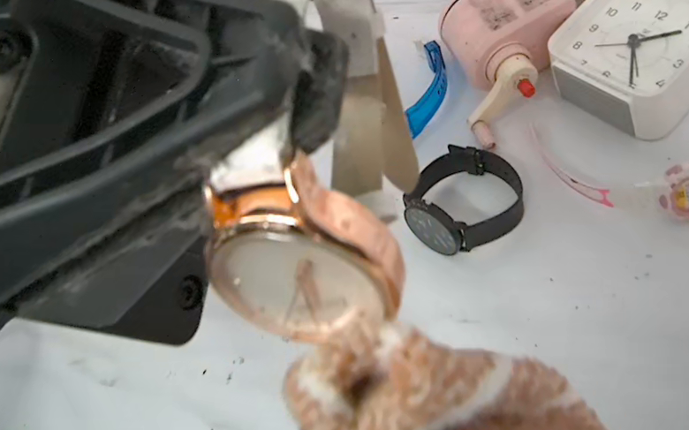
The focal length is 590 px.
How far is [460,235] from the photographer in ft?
1.223

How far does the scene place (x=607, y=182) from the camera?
0.371 metres

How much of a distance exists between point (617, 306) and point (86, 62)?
0.309 meters

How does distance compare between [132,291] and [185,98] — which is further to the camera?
[132,291]

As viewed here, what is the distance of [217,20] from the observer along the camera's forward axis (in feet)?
0.283

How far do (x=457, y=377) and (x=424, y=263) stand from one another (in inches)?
12.44

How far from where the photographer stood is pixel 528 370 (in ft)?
0.295

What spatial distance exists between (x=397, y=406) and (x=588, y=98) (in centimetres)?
35.3

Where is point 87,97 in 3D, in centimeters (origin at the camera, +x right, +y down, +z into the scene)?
(-5.0, -2.2, 11.3)

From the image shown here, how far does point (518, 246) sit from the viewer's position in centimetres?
37.6

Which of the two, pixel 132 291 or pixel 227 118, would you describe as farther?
pixel 132 291

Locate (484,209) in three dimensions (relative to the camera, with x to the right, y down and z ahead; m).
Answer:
(0.092, -0.006, 0.396)

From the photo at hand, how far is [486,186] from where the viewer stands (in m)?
0.403

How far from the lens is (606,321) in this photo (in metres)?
0.337

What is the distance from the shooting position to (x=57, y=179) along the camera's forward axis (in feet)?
0.307

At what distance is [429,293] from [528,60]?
16.1 centimetres

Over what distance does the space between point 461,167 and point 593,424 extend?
0.319 m

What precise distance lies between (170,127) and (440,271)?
0.319 metres

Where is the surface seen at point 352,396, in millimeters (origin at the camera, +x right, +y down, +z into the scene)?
(1, 21, 85)

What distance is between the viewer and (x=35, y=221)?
9.1cm
